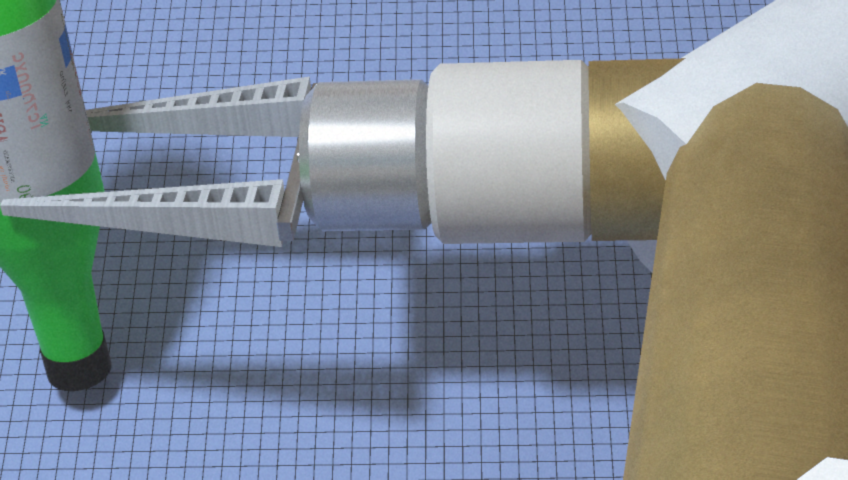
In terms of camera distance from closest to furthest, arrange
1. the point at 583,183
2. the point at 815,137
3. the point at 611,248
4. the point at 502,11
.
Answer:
the point at 815,137, the point at 583,183, the point at 611,248, the point at 502,11

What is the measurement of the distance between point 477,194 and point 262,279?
0.642ft

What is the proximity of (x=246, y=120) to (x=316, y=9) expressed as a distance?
215 millimetres

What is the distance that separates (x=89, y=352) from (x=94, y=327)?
0.040 ft

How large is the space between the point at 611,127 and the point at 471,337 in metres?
0.18

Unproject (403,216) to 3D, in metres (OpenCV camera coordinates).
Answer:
(-0.008, -0.009, 0.659)

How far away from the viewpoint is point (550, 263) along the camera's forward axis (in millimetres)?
802

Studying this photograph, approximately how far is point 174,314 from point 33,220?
133mm

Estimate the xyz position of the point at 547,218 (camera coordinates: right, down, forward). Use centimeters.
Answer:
(4.9, -0.8, 64.5)

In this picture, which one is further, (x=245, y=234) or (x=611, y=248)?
(x=611, y=248)

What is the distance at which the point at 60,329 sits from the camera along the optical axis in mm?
728

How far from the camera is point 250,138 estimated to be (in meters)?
0.86

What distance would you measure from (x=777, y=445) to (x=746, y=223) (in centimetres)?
13.4

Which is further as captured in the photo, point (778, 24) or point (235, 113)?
point (235, 113)

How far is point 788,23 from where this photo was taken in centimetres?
63.9

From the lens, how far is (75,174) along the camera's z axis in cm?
67.8

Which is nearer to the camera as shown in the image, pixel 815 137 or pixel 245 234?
pixel 815 137

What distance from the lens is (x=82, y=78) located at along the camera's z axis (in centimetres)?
88.5

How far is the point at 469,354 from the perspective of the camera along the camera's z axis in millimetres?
774

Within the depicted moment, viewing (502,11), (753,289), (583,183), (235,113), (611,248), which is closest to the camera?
(753,289)

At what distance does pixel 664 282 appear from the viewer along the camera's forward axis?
0.50m

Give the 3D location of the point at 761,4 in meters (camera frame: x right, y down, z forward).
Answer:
(0.185, -0.129, 0.897)

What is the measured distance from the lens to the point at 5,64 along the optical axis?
0.63m
